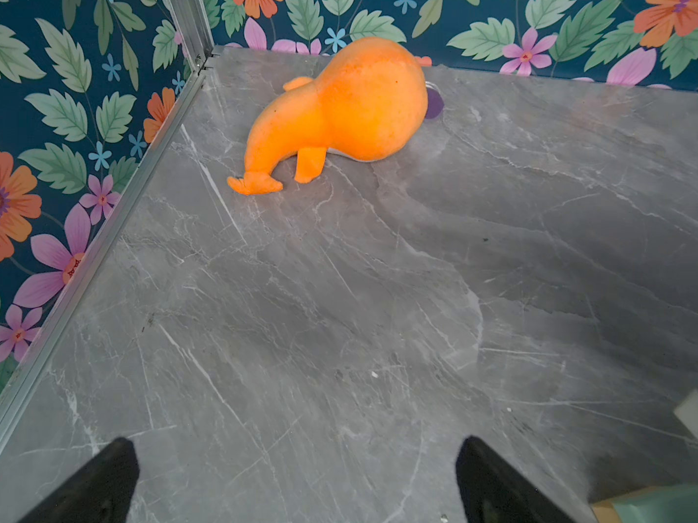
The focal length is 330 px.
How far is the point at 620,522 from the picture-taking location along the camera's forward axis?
9.78 inches

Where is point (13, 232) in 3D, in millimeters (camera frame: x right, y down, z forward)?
(-335, -27, 287)

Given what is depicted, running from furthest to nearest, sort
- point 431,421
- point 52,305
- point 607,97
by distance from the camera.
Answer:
point 607,97, point 52,305, point 431,421

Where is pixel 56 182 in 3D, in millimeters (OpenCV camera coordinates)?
(-321, -82, 323)

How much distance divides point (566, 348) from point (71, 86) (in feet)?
1.783

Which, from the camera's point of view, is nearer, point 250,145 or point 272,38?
point 250,145

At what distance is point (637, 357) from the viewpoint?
31.1 cm

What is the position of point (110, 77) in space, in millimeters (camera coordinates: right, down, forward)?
(-290, -210, 369)

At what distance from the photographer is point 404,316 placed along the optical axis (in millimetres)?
315

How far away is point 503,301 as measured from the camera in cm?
32.7

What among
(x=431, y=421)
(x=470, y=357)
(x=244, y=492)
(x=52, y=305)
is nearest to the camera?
(x=244, y=492)

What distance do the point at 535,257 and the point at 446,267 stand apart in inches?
3.34

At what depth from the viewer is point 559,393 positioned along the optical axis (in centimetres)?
29.4

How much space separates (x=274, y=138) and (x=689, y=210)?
1.388 feet

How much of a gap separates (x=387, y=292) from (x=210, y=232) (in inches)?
7.75

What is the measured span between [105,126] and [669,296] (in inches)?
24.04

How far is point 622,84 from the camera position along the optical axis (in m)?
0.467

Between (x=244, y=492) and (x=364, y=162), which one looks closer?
(x=244, y=492)

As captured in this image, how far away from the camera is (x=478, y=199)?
14.88 inches

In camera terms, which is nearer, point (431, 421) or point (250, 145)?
point (431, 421)

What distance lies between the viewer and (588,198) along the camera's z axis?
1.262ft

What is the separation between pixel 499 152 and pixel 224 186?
319 millimetres

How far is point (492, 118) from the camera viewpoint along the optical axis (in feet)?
1.425
